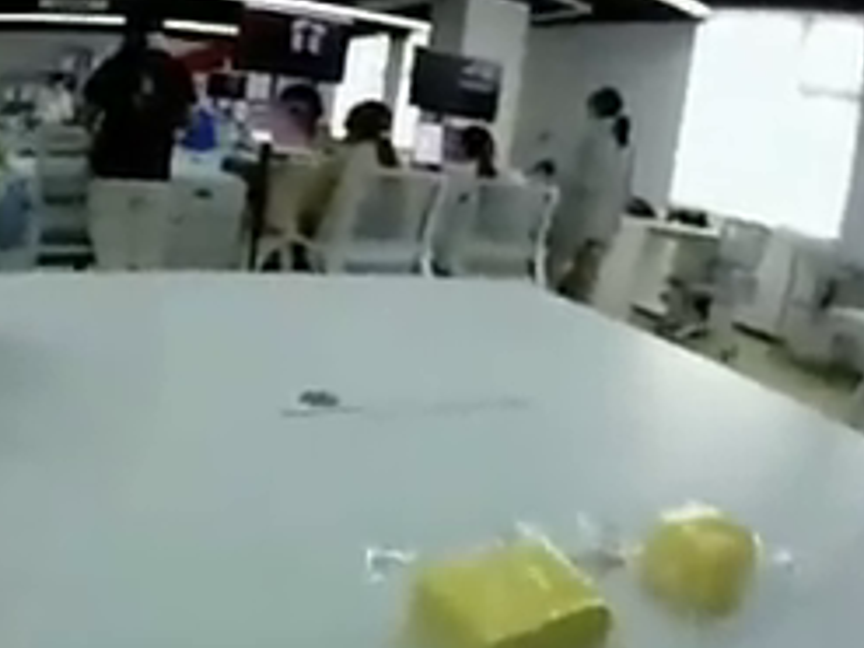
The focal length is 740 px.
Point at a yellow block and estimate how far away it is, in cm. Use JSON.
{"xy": [512, 618], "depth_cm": 35.2}
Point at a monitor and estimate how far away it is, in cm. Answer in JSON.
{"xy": [456, 89], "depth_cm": 374.2}
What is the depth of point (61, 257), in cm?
294.0
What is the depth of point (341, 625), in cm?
39.6
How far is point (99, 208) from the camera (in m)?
2.75
